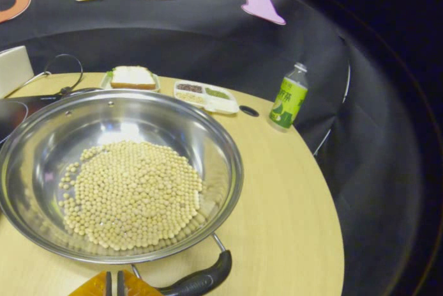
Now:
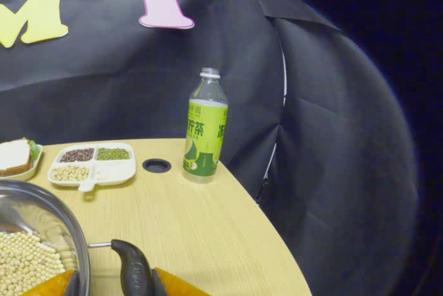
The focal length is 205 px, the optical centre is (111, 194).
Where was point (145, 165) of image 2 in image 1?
[241, 108]
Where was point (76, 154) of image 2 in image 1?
[189, 87]
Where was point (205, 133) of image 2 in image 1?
[291, 100]
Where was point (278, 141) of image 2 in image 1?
[332, 128]
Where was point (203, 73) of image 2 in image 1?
[296, 65]
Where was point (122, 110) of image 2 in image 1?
[218, 65]
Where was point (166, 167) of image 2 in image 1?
[255, 114]
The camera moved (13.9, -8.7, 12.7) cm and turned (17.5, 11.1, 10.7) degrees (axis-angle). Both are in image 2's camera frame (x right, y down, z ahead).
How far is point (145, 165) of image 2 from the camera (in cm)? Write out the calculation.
Match in image 1: (241, 108)
Lens distortion: too large to triangulate
Estimated depth ≈ 39.3 cm
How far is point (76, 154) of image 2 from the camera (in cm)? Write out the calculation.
Match in image 1: (189, 87)
Lens distortion: too large to triangulate
Estimated depth ≈ 42.9 cm
